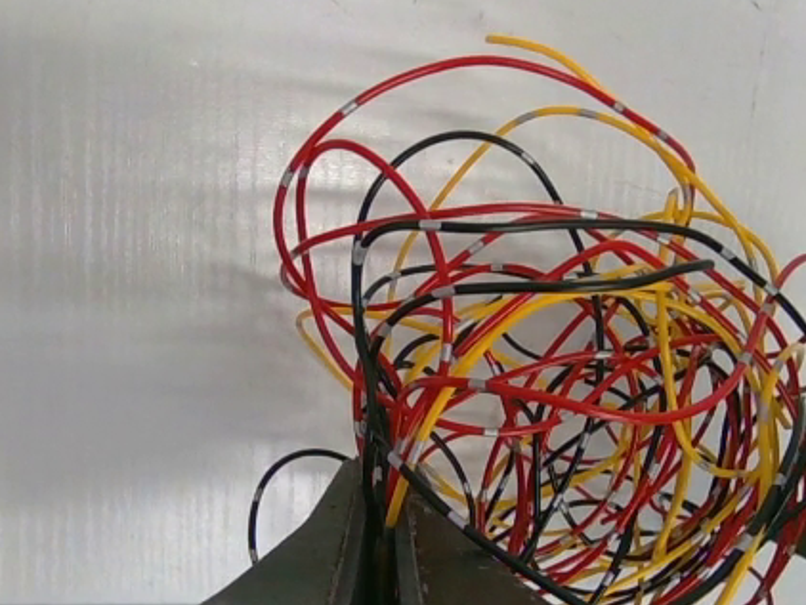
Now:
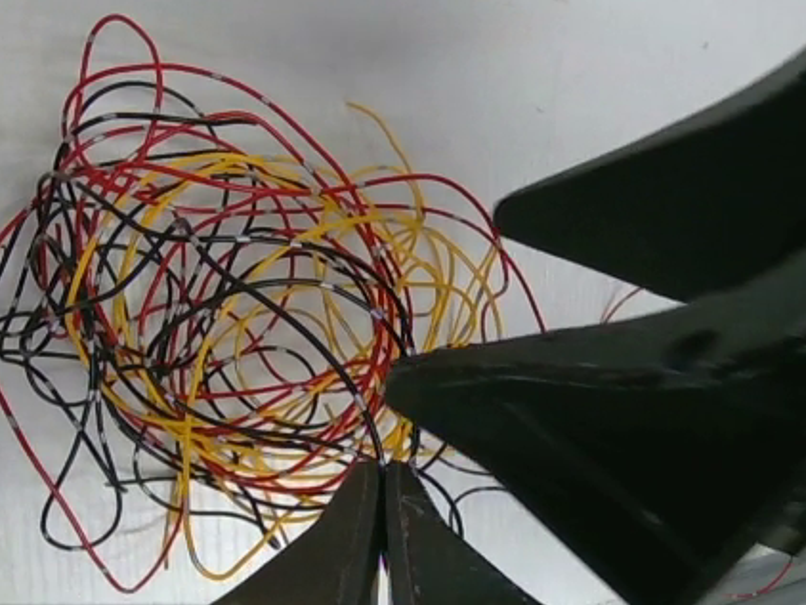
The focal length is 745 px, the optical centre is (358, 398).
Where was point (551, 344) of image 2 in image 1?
moved
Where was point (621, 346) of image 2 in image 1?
moved
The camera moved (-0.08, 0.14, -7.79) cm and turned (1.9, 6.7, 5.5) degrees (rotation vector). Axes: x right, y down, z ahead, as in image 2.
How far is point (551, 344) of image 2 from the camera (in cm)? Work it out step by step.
Same point in image 1: it moved, so can't triangulate
Estimated depth ≈ 14.6 cm
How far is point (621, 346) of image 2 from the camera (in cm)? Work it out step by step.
Same point in image 1: it moved, so can't triangulate
Estimated depth ≈ 13.4 cm
